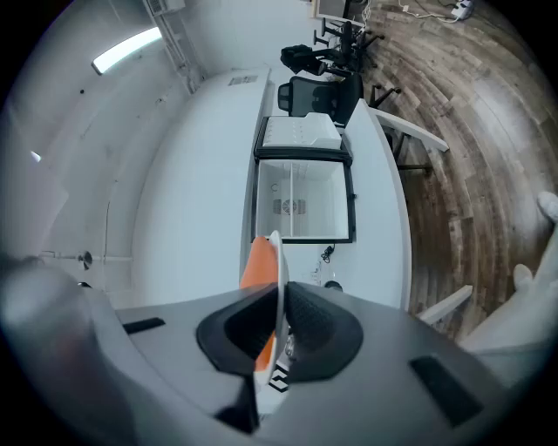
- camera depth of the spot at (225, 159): 137 cm
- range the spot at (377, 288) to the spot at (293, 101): 189 cm
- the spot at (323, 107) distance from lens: 123 cm
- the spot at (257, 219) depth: 58 cm
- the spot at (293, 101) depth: 124 cm
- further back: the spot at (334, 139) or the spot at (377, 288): The spot at (334, 139)
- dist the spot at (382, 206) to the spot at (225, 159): 154 cm
